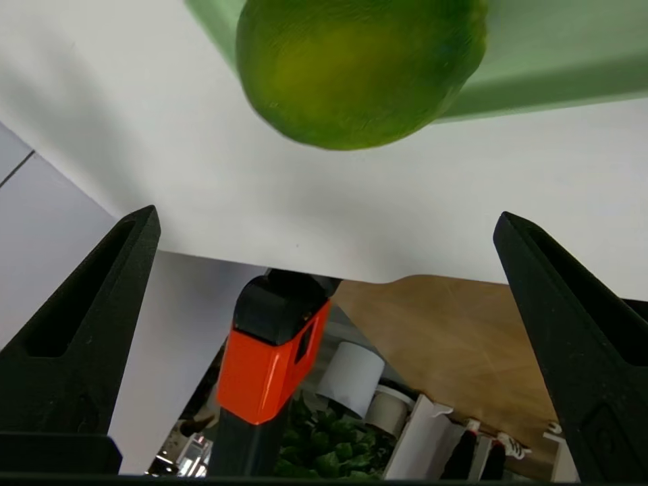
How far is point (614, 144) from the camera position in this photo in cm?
17.2

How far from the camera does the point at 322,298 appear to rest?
0.481 m

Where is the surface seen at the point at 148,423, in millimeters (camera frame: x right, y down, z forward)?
(-266, 274, 639)

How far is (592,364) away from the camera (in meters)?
0.078

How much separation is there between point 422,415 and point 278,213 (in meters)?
3.903

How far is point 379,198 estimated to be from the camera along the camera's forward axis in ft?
0.880

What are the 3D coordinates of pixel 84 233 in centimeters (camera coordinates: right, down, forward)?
(-31.6, -1.2, 55.3)

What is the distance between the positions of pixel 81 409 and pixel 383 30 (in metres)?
0.110

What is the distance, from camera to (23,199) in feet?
1.632

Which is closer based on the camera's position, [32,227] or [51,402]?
[51,402]

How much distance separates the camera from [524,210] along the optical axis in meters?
0.223

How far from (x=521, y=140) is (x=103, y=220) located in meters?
0.538

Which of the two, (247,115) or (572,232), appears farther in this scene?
(247,115)

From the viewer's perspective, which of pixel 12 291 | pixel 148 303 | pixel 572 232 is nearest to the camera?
pixel 572 232

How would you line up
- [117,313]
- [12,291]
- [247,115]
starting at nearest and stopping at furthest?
[117,313]
[247,115]
[12,291]

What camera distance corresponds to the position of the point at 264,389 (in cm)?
44.4

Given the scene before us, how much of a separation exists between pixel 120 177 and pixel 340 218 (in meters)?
0.267

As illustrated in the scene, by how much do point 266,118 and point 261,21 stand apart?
3.2 centimetres

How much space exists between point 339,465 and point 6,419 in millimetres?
3204

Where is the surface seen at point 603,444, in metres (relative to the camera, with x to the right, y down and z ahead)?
(0.046, 0.033, 0.076)

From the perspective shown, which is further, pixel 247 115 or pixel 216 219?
pixel 216 219

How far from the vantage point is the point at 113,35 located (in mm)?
254

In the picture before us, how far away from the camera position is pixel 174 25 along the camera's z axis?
0.738 ft
